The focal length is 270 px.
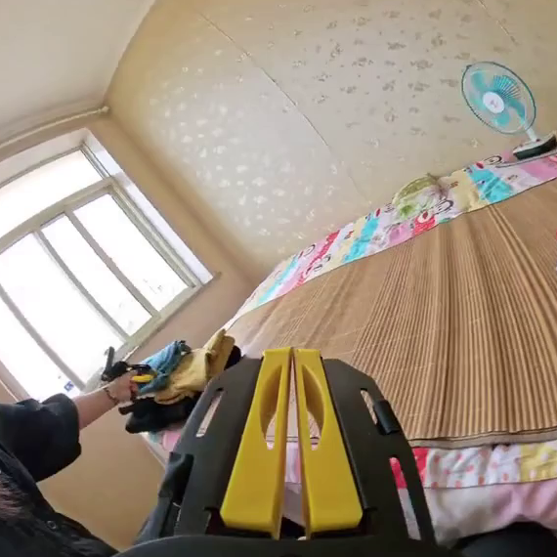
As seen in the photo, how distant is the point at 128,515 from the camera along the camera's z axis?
1.195 metres

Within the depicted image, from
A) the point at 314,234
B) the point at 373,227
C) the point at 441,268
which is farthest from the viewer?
the point at 314,234

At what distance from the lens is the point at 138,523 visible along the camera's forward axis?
47.18 inches

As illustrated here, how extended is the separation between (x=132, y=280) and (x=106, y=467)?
141.1 cm

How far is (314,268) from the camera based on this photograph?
1.390 meters

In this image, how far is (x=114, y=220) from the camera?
222.9cm

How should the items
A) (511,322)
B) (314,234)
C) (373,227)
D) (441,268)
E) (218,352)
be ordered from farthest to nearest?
(314,234)
(373,227)
(218,352)
(441,268)
(511,322)

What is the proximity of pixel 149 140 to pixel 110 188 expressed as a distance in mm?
547

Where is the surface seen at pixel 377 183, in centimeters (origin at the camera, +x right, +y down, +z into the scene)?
(59.0, -61.0, 161.5)

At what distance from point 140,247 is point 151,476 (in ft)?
6.011

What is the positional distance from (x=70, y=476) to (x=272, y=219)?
2.287 meters

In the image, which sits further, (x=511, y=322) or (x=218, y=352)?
(x=218, y=352)

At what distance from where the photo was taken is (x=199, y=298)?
2188 millimetres

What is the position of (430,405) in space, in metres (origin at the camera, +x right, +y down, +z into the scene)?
(0.202, 0.154, 0.295)

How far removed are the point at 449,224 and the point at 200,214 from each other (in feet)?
6.858

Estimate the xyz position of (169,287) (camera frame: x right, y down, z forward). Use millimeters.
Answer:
(-925, 45, 2255)

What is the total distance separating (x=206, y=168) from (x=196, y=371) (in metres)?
1.841

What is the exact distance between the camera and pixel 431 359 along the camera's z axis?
0.369 metres

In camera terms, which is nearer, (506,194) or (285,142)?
(506,194)

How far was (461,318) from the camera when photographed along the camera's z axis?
0.408m

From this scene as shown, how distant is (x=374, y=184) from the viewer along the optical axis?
1.628 meters

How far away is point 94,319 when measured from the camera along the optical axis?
5.729ft

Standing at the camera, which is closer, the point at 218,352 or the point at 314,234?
the point at 218,352
